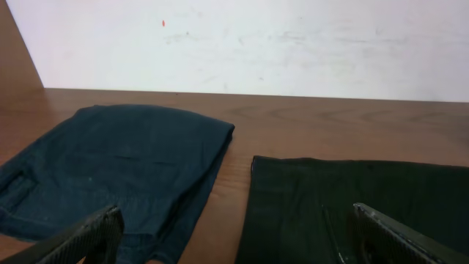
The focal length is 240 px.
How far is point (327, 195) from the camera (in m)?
0.311
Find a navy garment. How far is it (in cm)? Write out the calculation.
Location: (129, 156)
Edge pixels: (19, 153), (206, 200)
Size in pixels = sqrt((206 - 19)^2 + (200 - 153)^2) = 193 px
Actual size: about 24.6 cm
Depth = focal length * actual size / size in pixels = 240 * 24.6 / 193 = 30.6 cm
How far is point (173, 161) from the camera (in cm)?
31.5
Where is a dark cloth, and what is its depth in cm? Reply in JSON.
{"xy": [306, 190], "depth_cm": 31.8}
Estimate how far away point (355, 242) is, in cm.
9.0
